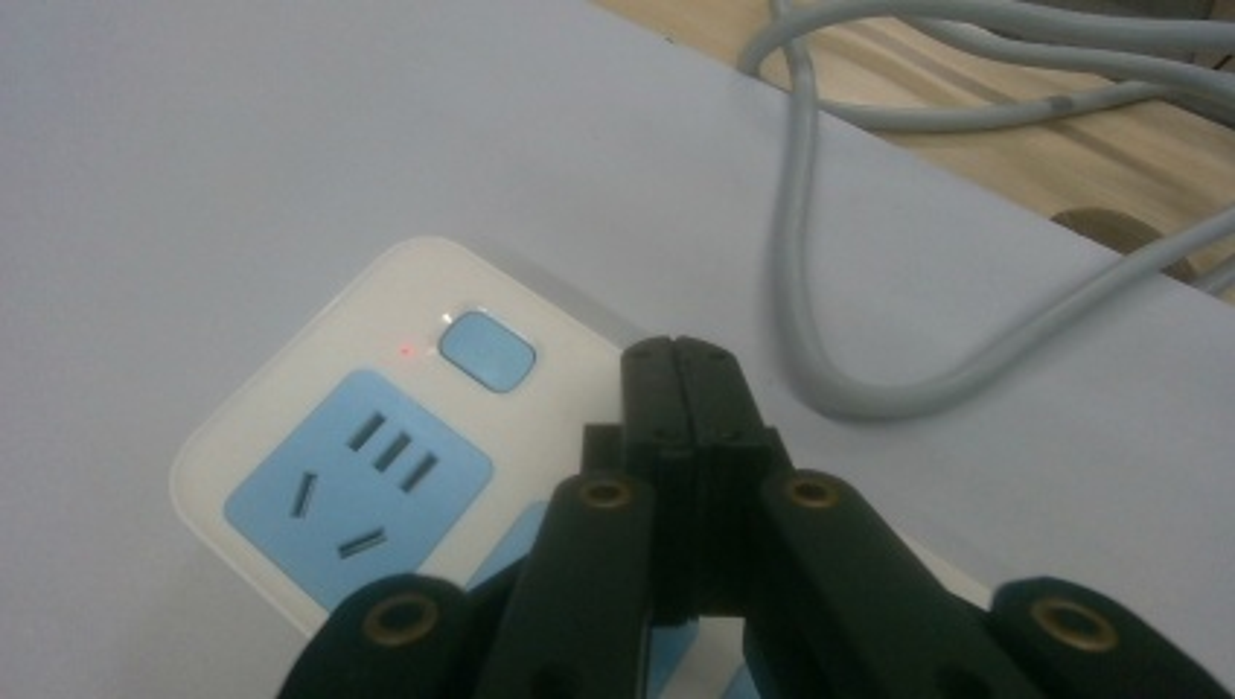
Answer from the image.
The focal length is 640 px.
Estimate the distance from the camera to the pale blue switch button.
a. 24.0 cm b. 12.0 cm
b
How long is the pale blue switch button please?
1.7 cm.
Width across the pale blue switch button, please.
1.1 cm.
